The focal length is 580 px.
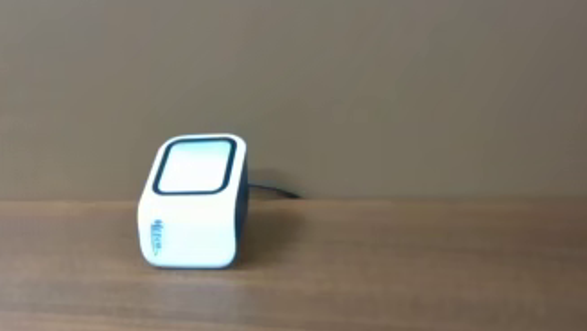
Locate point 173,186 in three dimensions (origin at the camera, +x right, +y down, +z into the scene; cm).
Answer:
(-11.0, 1.9, 52.1)

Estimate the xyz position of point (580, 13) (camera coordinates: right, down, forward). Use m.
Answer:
(0.244, -0.129, 0.549)

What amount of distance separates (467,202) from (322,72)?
0.640 ft

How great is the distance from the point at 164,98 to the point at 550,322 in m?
0.419

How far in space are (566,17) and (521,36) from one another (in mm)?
37

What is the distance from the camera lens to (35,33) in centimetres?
61.6

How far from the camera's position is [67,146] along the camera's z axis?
66.4 cm

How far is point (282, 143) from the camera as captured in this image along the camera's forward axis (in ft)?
2.065

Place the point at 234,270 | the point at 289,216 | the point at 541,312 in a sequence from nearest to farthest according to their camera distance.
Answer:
the point at 541,312 < the point at 234,270 < the point at 289,216

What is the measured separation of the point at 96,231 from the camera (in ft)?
1.960

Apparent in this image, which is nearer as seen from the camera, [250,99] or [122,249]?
[122,249]

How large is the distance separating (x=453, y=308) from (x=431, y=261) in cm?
6.8

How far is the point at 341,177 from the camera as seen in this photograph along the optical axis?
635mm

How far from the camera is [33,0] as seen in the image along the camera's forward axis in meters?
0.602

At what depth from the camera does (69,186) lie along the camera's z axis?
2.244 ft

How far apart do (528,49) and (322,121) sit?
0.644 feet

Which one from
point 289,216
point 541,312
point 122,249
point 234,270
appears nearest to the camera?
point 541,312

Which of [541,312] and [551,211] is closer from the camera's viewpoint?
[541,312]

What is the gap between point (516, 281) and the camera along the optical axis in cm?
47.0

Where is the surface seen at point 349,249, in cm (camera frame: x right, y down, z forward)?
(4.9, 7.6, 53.4)

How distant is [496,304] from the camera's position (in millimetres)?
442

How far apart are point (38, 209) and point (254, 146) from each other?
271 mm

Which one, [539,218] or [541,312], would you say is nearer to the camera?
[541,312]
